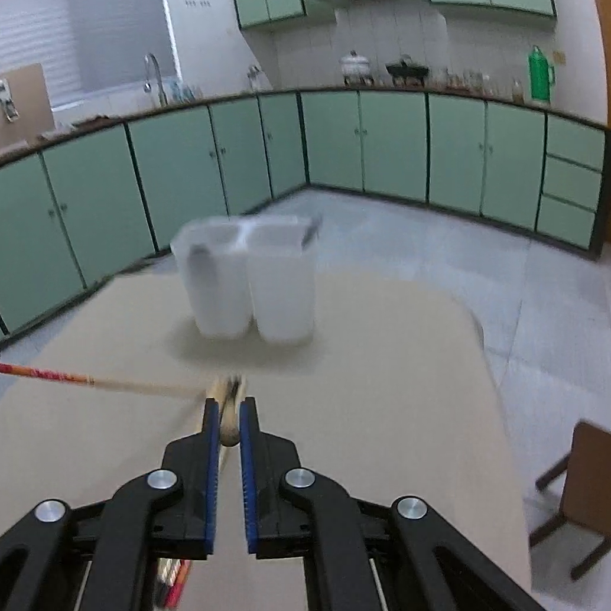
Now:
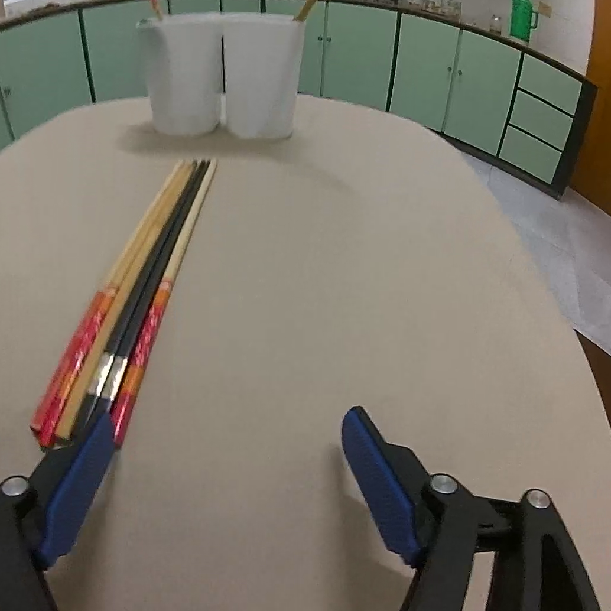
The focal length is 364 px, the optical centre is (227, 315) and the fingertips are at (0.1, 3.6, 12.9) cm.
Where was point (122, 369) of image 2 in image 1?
[176, 568]
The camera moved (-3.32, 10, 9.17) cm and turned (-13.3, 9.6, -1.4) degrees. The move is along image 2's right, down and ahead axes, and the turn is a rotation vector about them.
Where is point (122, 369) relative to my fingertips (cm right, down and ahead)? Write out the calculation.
In image 1: (176, 568)
Lens distortion: too large to triangulate
Depth: about 13.6 cm
Right of the camera: about -4.1 cm
Down from the camera: about 2.1 cm
From the fingertips = (right, down, depth) - fingertips = (-4.1, 2.1, 13.6) - (0.1, 3.6, 12.9) = (-4.2, -1.5, 0.7) cm
Is that point where the fingertips would close? maybe
